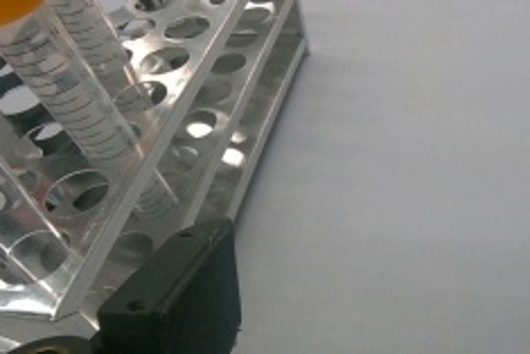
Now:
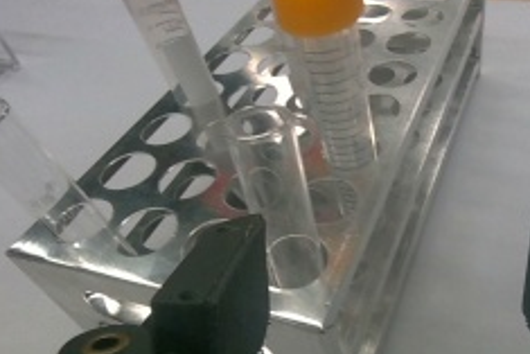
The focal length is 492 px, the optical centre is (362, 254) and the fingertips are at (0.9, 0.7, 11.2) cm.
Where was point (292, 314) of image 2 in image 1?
[25, 307]
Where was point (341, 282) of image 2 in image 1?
[82, 270]
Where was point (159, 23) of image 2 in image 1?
out of view
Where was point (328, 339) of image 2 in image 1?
[70, 326]
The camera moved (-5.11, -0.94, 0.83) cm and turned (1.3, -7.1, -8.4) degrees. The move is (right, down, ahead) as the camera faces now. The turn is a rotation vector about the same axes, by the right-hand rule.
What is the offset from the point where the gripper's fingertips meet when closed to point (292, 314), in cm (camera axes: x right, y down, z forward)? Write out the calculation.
Match in image 1: (25, 307)
Lens distortion: small
With the camera's turn undone = (25, 307) rotated by (-1.3, 7.1, 8.4) degrees = (103, 272)
Disparity in x = 103 - 292 = -189 px
Pixels from centre = 103 - 362 = -259 px
Depth = (focal length * move right - pixels from centre * move ahead) / disparity = (492 * (-5.11) - (-259) * 0.83) / (-189) = (-2514.12 - (-214.97)) / (-189) = -2299.15 / (-189) = 12.2 cm
Right of the camera = (x - centre x) * depth / focal length = (292 - 362) * 12.2 / 492 = -1.7 cm
Down from the camera = (y - centre y) * depth / focal length = (314 - 254) * 12.2 / 492 = 1.5 cm
Offset = (right, down, depth) - fingertips = (-1.7, 1.5, 12.2) - (0.9, 0.7, 11.2) = (-2.6, 0.8, 1.0) cm
Would the fingertips close on that exact spot? maybe
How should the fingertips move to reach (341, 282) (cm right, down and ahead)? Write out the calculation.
Match in image 1: (82, 270)
Lens distortion: small
With the camera's turn undone = (82, 270) rotated by (-1.3, 7.1, 8.4) degrees = (157, 246)
Disparity in x = 157 - 341 = -184 px
Pixels from centre = 157 - 362 = -205 px
Depth = (focal length * move right - pixels from centre * move ahead) / disparity = (492 * (-5.11) - (-205) * 0.83) / (-184) = (-2514.12 - (-170.15)) / (-184) = -2343.97 / (-184) = 12.7 cm
Right of the camera = (x - centre x) * depth / focal length = (341 - 362) * 12.7 / 492 = -0.5 cm
Down from the camera = (y - centre y) * depth / focal length = (282 - 254) * 12.7 / 492 = 0.7 cm
Offset = (right, down, depth) - fingertips = (-0.5, 0.7, 12.7) - (0.9, 0.7, 11.2) = (-1.4, 0.0, 1.5) cm
Would the fingertips close on that exact spot? maybe
